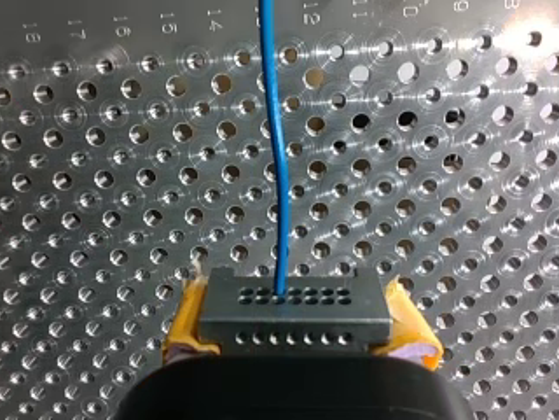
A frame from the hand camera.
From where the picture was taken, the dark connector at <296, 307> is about 119 millimetres away.
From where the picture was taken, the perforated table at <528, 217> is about 240 millimetres away.
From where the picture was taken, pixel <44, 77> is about 236 millimetres away.
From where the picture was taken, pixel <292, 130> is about 235 millimetres away.
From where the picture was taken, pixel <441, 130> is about 230 millimetres away.
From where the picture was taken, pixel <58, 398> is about 293 millimetres away.
